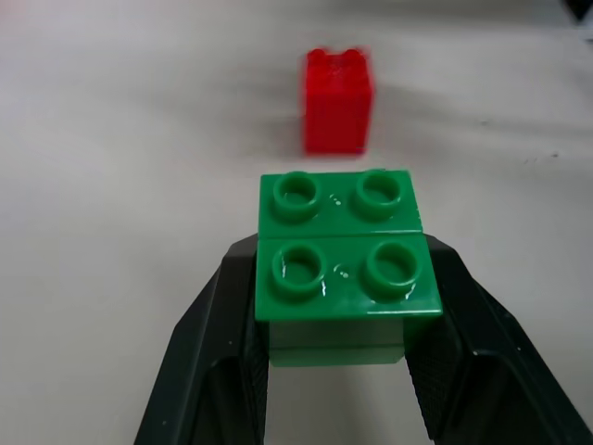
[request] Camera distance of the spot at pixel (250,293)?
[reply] Roughly 7.0 cm.
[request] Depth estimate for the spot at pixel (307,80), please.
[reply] 16.1 cm from the camera.
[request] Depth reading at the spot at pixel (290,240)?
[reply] Estimated at 6.8 cm.
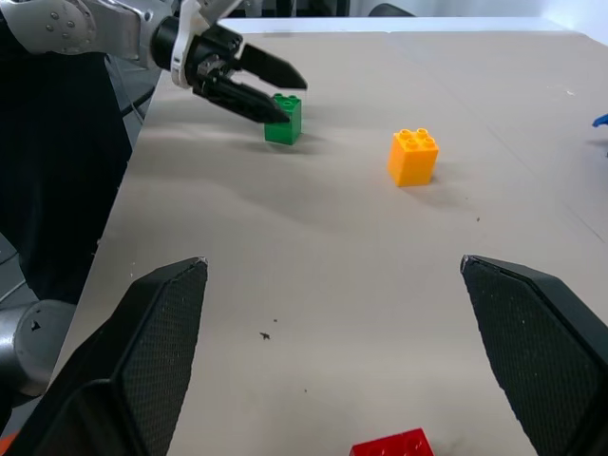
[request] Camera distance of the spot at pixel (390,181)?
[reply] Roughly 33.3 cm.
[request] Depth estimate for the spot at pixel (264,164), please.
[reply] 34.9 cm from the camera.
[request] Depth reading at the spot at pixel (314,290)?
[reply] Estimated at 24.1 cm.
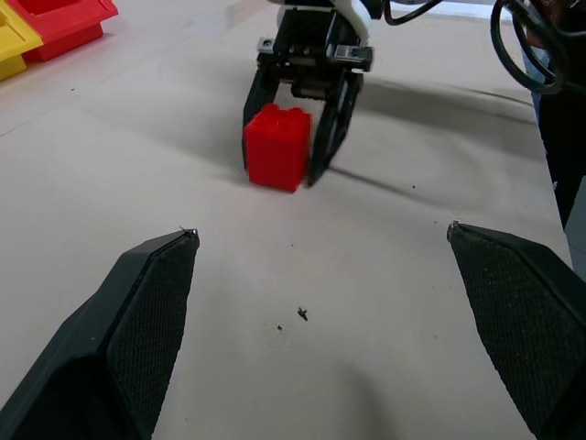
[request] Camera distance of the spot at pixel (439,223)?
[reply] Roughly 20.7 cm.
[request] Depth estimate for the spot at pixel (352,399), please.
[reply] 13.6 cm from the camera.
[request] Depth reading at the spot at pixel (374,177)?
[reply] Estimated at 23.8 cm.
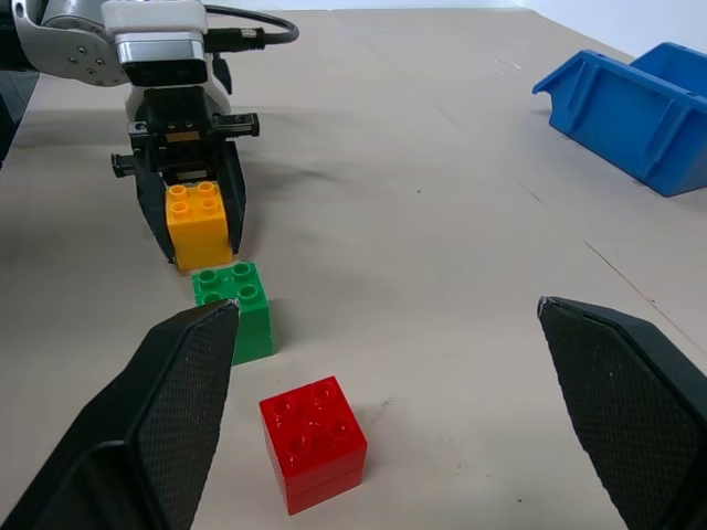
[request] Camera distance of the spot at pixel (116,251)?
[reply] Roughly 26.0 cm.
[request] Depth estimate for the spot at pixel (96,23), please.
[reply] 26.4 cm from the camera.
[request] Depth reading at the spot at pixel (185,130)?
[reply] Estimated at 24.7 cm.
